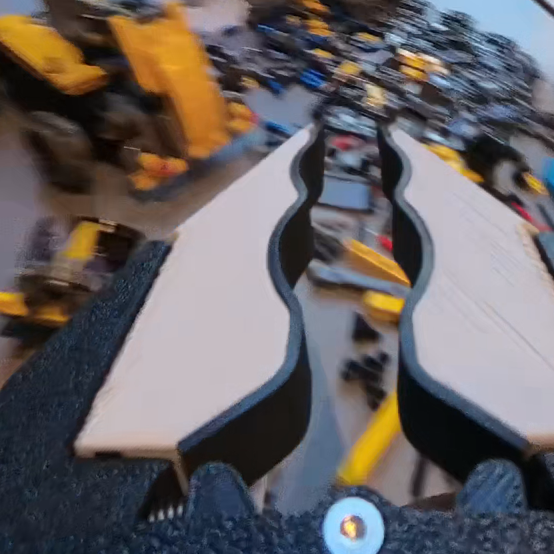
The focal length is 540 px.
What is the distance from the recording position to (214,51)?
326mm

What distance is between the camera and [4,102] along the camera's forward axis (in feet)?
1.083

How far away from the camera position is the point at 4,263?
269mm

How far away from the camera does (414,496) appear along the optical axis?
22.6cm

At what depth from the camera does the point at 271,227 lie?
0.324 feet

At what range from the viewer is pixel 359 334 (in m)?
0.258

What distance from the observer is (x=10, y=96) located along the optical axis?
33.4 centimetres
